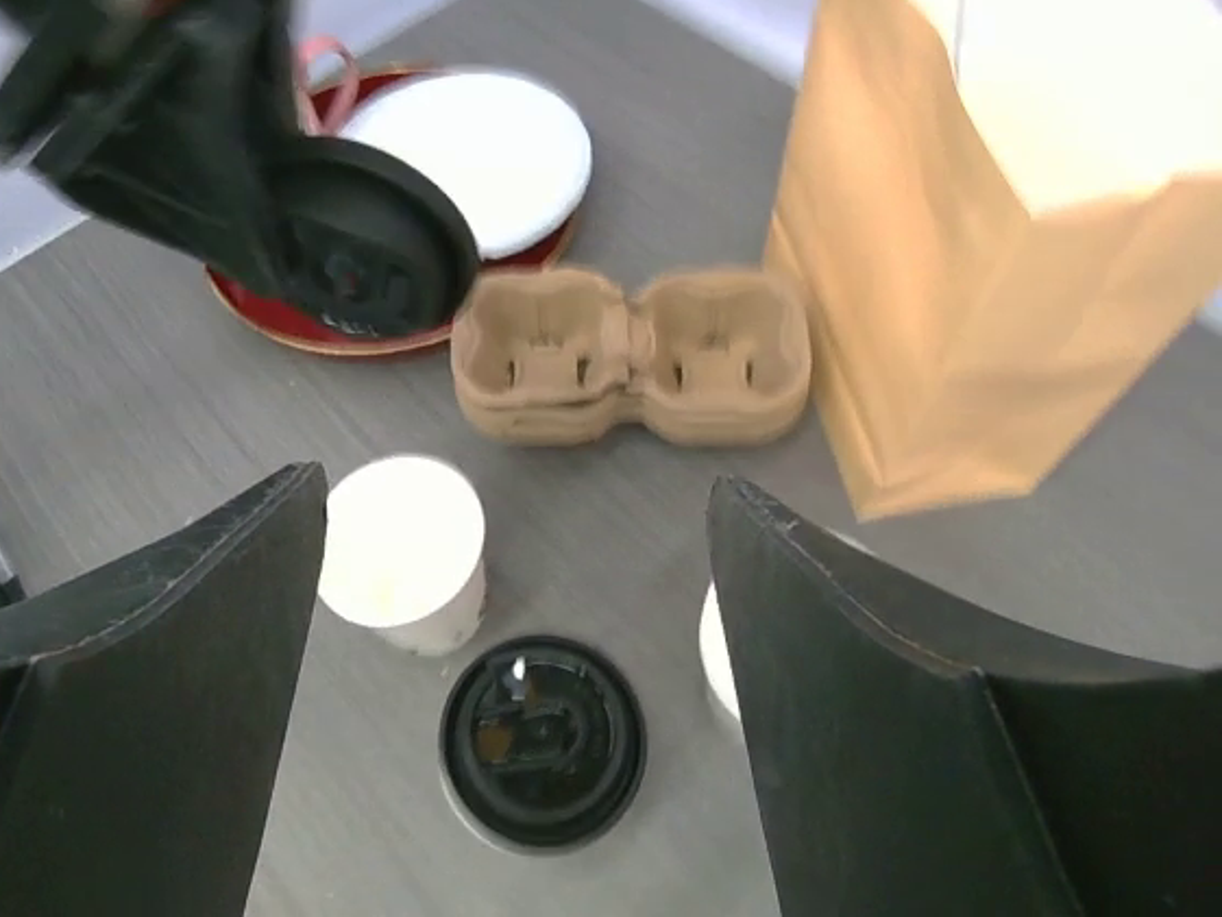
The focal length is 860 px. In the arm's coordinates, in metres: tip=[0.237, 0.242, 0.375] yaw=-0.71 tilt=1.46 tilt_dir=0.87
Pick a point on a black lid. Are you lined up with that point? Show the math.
Black lid: pixel (541, 743)
Going straight down, the gripper lands at: (568, 759)
Gap right in the picture ≈ -0.012 m
Gap up in the picture ≈ 0.006 m
Picture right, in the arm's axes = (cos(yaw), sin(yaw)) = (cos(-0.71), sin(-0.71)) = (0.758, -0.652)
Picture up, in the arm's axes = (-sin(yaw), cos(yaw)) = (0.652, 0.758)
Move = gap right × picture right + gap up × picture up = -0.012 × (0.758, -0.652) + 0.006 × (0.652, 0.758) = (-0.005, 0.012) m
Goal = tip + move = (0.237, 0.242) + (-0.005, 0.012) = (0.232, 0.254) m
Distance to move = √((-0.005)² + 0.012²) = 0.013 m
Lined up (within 0.02 m)? 0.013 < 0.02, so yes
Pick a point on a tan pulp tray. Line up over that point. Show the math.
Tan pulp tray: pixel (560, 360)
Going straight down, the gripper lands at: (568, 759)
Gap right in the picture ≈ -0.005 m
Gap up in the picture ≈ 0.258 m
Picture right, in the arm's axes = (cos(yaw), sin(yaw)) = (cos(-0.71), sin(-0.71)) = (0.758, -0.652)
Picture up, in the arm's axes = (-sin(yaw), cos(yaw)) = (0.652, 0.758)
Move = gap right × picture right + gap up × picture up = -0.005 × (0.758, -0.652) + 0.258 × (0.652, 0.758) = (0.164, 0.199) m
Goal = tip + move = (0.237, 0.242) + (0.164, 0.199) = (0.401, 0.441) m
Distance to move = √(0.164² + 0.199²) = 0.258 m
Lined up to begin with (within 0.02 m)? 0.258 ≥ 0.02, so no
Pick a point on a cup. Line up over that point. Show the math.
Cup: pixel (406, 523)
Going straight down, the gripper lands at: (568, 759)
Gap right in the picture ≈ -0.081 m
Gap up in the picture ≈ 0.114 m
Picture right, in the arm's axes = (cos(yaw), sin(yaw)) = (cos(-0.71), sin(-0.71)) = (0.758, -0.652)
Picture up, in the arm's axes = (-sin(yaw), cos(yaw)) = (0.652, 0.758)
Move = gap right × picture right + gap up × picture up = -0.081 × (0.758, -0.652) + 0.114 × (0.652, 0.758) = (0.013, 0.139) m
Goal = tip + move = (0.237, 0.242) + (0.013, 0.139) = (0.250, 0.381) m
Distance to move = √(0.013² + 0.139²) = 0.140 m
Lined up to begin with (within 0.02 m)? 0.140 ≥ 0.02, so no
